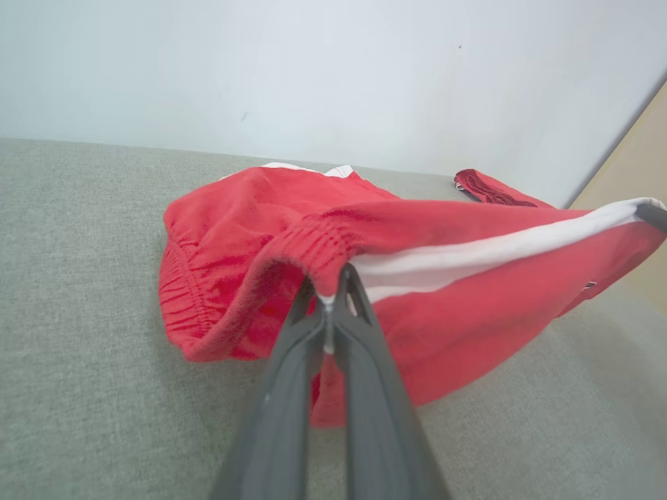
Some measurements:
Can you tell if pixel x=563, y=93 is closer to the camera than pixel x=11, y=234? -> no
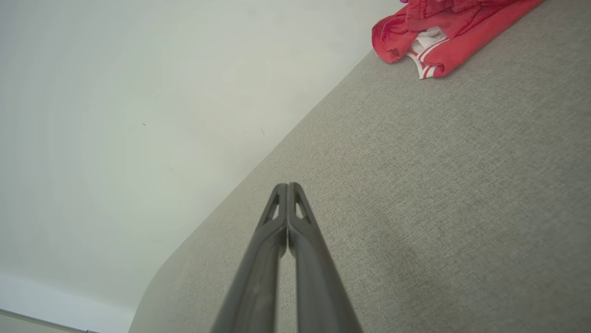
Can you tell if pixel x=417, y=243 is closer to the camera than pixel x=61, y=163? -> yes
